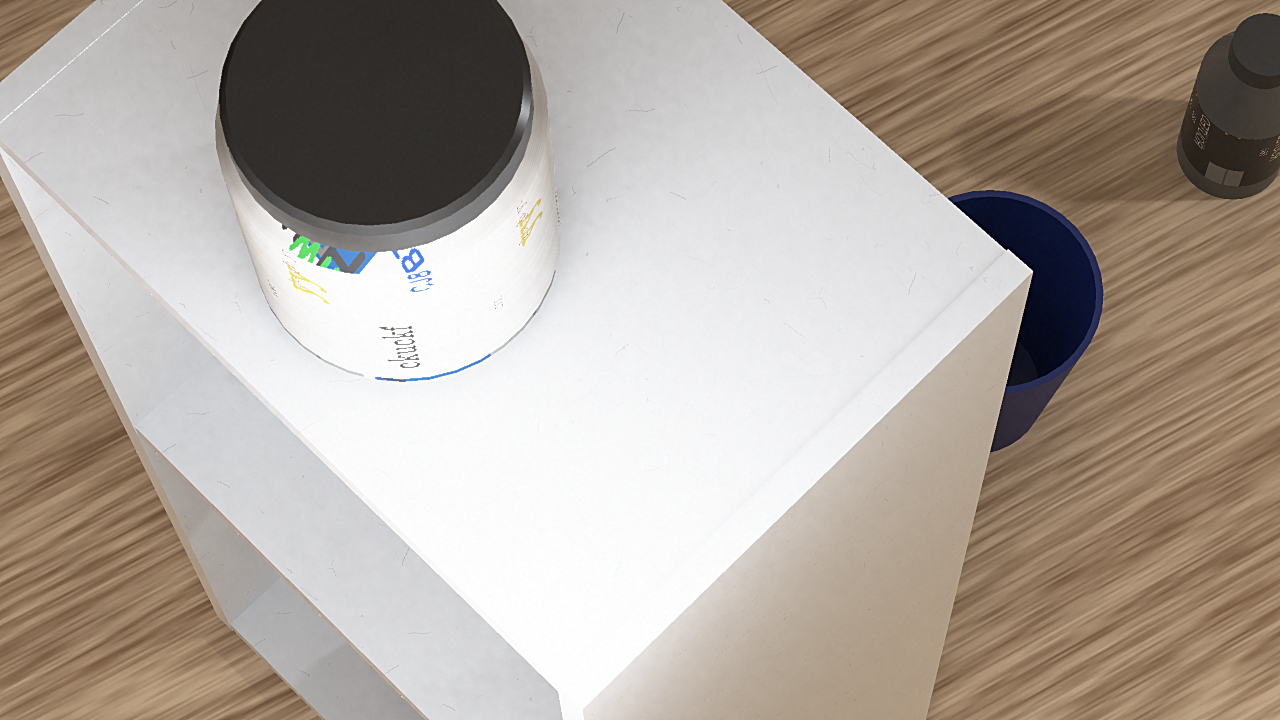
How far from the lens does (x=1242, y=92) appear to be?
56.39 inches

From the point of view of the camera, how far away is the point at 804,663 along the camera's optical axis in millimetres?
1101

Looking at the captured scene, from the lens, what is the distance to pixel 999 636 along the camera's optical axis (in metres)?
1.443

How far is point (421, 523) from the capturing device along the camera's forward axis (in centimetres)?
91.8

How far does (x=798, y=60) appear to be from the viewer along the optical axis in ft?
5.064

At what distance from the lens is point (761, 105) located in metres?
0.961

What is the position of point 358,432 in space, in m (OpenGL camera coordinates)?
(-0.079, -0.020, -0.927)

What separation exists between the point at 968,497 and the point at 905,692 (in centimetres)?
21.6

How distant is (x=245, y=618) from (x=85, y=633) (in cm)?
7.2

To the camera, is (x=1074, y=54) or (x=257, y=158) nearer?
(x=257, y=158)

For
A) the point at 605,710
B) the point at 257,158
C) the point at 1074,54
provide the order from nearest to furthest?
1. the point at 257,158
2. the point at 605,710
3. the point at 1074,54

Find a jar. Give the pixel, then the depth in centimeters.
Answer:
[391, 178], 84.0 centimeters

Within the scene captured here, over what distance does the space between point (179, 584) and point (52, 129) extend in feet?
1.720

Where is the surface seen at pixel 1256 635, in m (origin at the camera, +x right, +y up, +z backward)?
(0.269, -0.120, -1.441)

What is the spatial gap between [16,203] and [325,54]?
20.7 cm

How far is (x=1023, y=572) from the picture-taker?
1.453 metres

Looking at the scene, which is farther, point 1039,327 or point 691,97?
point 1039,327

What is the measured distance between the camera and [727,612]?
0.952 meters
